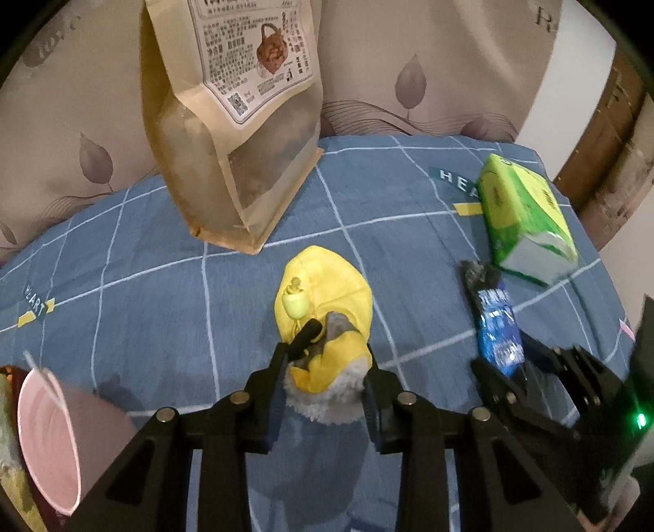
depth to the point at (377,276)	196 mm
front-most of the point at (131,188), the point at (245,267)	the point at (245,267)
3D dist the point at (110,300) to the point at (254,329)	153 mm
viewer distance to the point at (502,265)	192 mm
estimated depth of the point at (162,156)	129 mm
depth of the point at (110,300)	174 mm
depth of the point at (254,329)	172 mm
the point at (131,188)–the point at (162,156) distance	196 mm
